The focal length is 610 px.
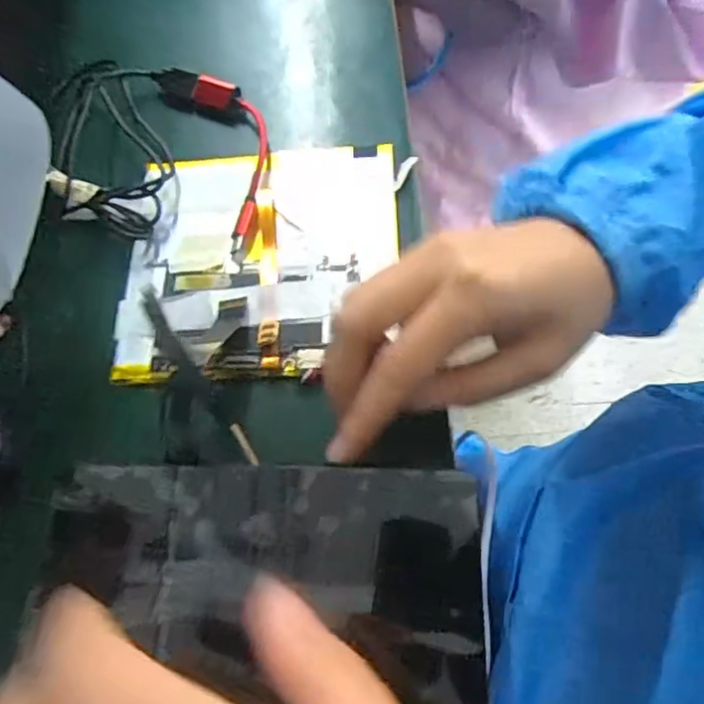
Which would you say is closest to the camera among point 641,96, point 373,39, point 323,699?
point 323,699

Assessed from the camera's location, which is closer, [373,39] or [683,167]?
[683,167]

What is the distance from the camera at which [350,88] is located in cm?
33.5

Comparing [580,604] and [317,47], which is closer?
[580,604]

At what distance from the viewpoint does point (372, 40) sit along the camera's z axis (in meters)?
0.352

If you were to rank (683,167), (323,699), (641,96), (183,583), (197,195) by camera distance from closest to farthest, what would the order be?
(323,699) < (183,583) < (683,167) < (197,195) < (641,96)

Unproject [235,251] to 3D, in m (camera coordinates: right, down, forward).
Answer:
(-0.056, -0.048, 0.289)

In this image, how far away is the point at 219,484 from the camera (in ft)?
0.708

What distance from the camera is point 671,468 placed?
326mm

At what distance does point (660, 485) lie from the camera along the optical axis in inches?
12.69

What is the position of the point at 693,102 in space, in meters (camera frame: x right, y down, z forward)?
(0.169, -0.123, 0.300)

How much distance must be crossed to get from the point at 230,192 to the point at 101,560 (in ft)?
0.591

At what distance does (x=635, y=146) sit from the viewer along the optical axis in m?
0.243

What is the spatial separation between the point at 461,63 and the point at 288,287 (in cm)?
41.7

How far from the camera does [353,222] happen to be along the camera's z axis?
0.292 metres

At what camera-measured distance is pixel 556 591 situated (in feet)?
1.042

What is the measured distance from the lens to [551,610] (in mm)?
314

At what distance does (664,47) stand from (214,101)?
0.330 m

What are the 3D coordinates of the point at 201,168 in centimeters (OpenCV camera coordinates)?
(-7.8, -9.5, 31.3)

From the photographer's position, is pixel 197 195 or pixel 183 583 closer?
pixel 183 583

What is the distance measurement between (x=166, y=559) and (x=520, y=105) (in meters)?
0.556

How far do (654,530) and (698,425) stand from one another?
73 millimetres

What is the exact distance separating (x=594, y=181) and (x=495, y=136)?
0.415 m
